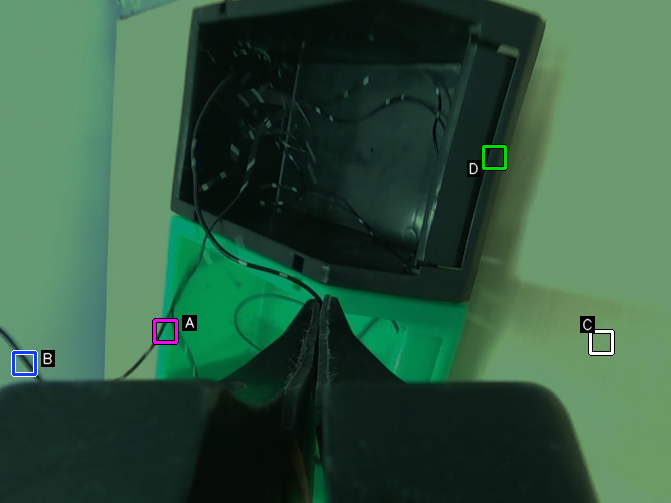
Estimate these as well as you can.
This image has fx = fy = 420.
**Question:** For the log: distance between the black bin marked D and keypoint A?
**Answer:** It comes to 0.230 m.

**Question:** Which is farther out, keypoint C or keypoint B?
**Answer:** Keypoint B, by depth.

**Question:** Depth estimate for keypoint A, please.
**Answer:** Somewhere near 0.278 m.

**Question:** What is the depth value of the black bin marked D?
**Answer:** 0.168 m, roughly.

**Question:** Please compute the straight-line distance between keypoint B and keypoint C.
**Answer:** Around 0.658 m, point to point.

